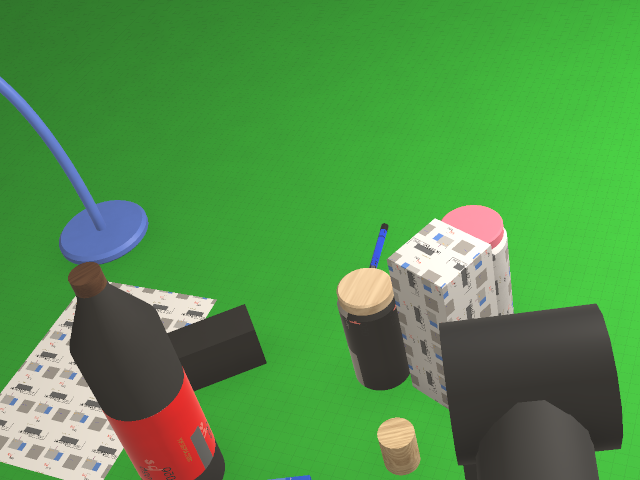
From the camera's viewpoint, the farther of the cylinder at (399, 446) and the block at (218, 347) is the block.
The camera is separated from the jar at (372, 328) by 97 cm.
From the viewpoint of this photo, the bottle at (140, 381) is 85 cm away.
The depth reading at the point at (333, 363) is 109 cm.
